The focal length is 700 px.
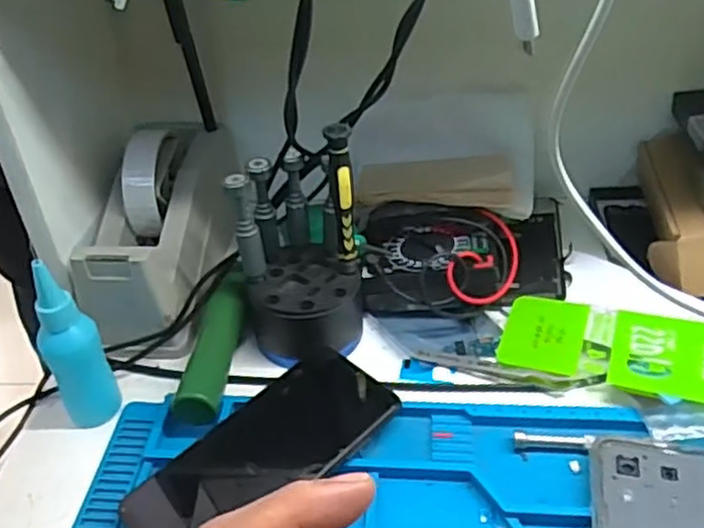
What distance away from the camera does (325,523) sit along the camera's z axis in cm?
21.0

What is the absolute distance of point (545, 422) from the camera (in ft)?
1.419

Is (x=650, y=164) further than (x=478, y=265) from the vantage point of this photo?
Yes

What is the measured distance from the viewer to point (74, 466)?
0.436 m

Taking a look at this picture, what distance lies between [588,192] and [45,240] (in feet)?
1.490

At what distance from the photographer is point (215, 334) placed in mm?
476

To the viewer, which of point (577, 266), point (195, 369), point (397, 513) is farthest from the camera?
point (577, 266)

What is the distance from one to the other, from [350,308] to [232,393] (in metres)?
0.097

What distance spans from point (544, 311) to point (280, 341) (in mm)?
190

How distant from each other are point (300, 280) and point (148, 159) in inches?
5.87

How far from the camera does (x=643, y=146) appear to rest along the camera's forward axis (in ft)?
1.965

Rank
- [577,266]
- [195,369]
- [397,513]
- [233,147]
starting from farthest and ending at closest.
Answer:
1. [233,147]
2. [577,266]
3. [195,369]
4. [397,513]

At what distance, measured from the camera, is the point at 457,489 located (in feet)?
1.339

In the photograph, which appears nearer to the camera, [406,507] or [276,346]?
[406,507]

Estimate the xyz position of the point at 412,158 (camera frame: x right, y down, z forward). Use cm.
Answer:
(5.2, -9.2, 60.7)

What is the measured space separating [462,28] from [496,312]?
22.9 cm

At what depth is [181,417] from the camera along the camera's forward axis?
1.446ft

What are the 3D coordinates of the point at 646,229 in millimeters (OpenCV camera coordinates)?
(260, -30, 617)

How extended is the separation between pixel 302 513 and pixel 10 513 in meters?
0.290

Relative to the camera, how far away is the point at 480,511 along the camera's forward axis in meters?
0.395

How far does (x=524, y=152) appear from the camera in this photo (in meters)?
0.593

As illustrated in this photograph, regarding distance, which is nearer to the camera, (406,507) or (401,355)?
(406,507)

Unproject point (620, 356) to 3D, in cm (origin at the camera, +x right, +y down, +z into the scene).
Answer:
(17.7, 6.1, 46.2)
